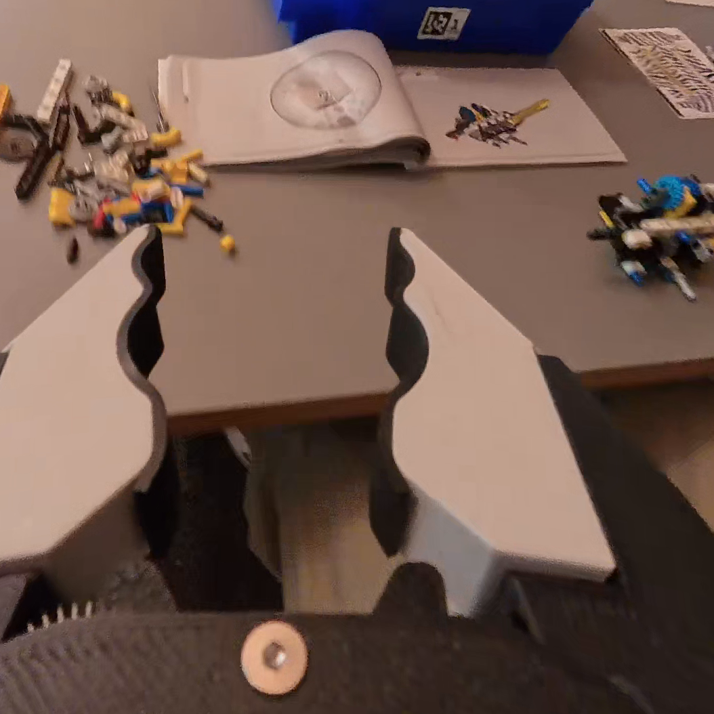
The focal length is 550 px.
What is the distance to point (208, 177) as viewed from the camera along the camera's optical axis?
352mm

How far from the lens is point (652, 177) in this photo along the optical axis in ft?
1.530

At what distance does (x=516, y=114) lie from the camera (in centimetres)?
46.2

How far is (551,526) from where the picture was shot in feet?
0.239

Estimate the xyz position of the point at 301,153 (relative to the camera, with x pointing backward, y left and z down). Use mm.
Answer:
(-363, 41, -147)

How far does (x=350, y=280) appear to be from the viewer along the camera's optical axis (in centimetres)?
34.1

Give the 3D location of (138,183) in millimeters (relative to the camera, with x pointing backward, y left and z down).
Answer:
(-321, 142, -115)

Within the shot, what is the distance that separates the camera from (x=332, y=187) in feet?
1.231

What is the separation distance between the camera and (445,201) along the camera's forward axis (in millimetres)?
396

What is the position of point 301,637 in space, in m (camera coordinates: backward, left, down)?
(-0.056, 0.006, 0.026)

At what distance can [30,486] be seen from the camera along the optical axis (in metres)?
0.067

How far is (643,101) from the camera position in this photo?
523 millimetres
